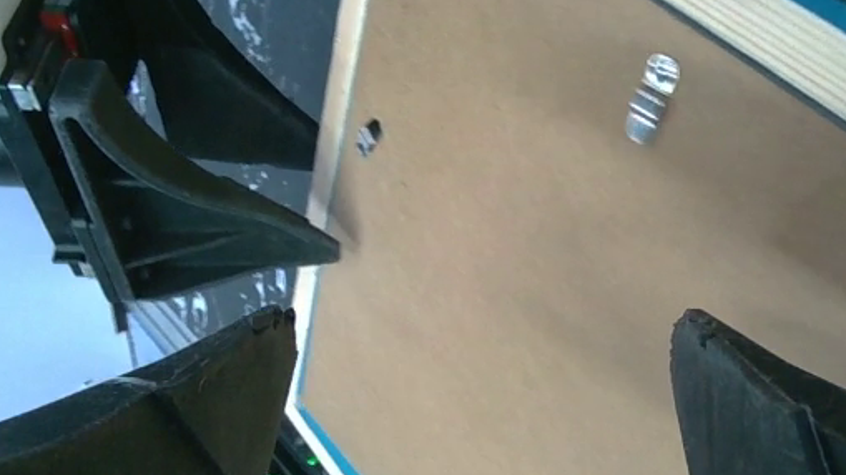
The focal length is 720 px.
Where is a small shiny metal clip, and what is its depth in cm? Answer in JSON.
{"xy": [662, 68], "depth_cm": 18.8}
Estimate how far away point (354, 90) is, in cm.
28.5
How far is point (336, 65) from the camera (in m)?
0.287
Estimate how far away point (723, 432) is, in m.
0.111
